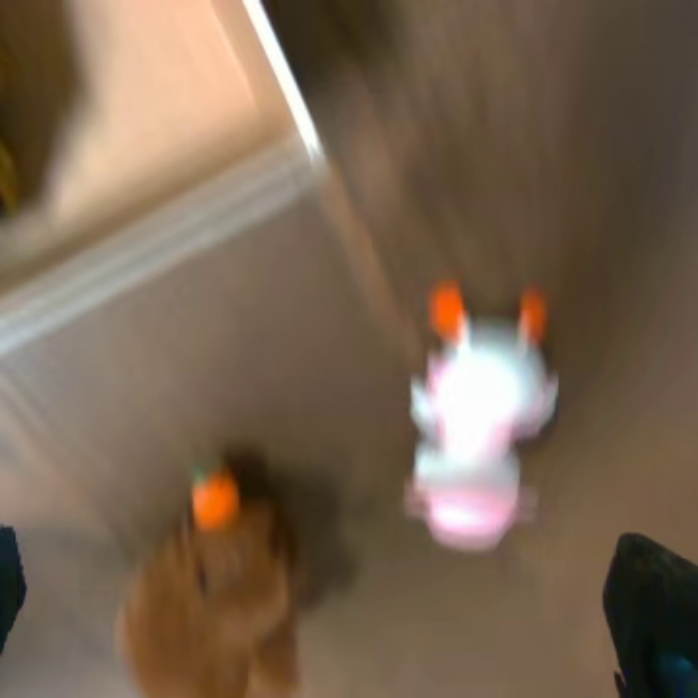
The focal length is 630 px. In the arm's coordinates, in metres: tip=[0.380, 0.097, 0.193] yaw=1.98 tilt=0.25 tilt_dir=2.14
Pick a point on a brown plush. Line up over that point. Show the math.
Brown plush: pixel (204, 629)
Going straight down, the gripper lands at: (192, 255)
Gap right in the image ≈ -0.011 m
Gap up in the image ≈ -0.156 m
Image right, in the arm's axes = (cos(yaw), sin(yaw)) = (cos(1.98), sin(1.98)) = (-0.398, 0.917)
Image up, in the arm's axes = (-sin(yaw), cos(yaw)) = (-0.917, -0.398)
Move = gap right × image right + gap up × image up = -0.011 × (-0.398, 0.917) + (-0.156) × (-0.917, -0.398) = (0.147, 0.052) m
Target = tip + move = (0.380, 0.097) + (0.147, 0.052) = (0.527, 0.149) m
Distance to move = √(0.147² + 0.052²) = 0.156 m
Lined up before moving (within 0.02 m)? 0.156 ≥ 0.02, so no
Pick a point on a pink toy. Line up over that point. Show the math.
Pink toy: pixel (485, 396)
Going straight down, the gripper lands at: (192, 255)
Gap right in the image ≈ 0.125 m
Gap up in the image ≈ -0.063 m
Image right, in the arm's axes = (cos(yaw), sin(yaw)) = (cos(1.98), sin(1.98)) = (-0.398, 0.917)
Image up, in the arm's axes = (-sin(yaw), cos(yaw)) = (-0.917, -0.398)
Move = gap right × image right + gap up × image up = 0.125 × (-0.398, 0.917) + (-0.063) × (-0.917, -0.398) = (0.008, 0.140) m
Target = tip + move = (0.380, 0.097) + (0.008, 0.140) = (0.388, 0.237) m
Distance to move = √(0.008² + 0.140²) = 0.140 m
Lined up before moving (within 0.02 m)? 0.140 ≥ 0.02, so no
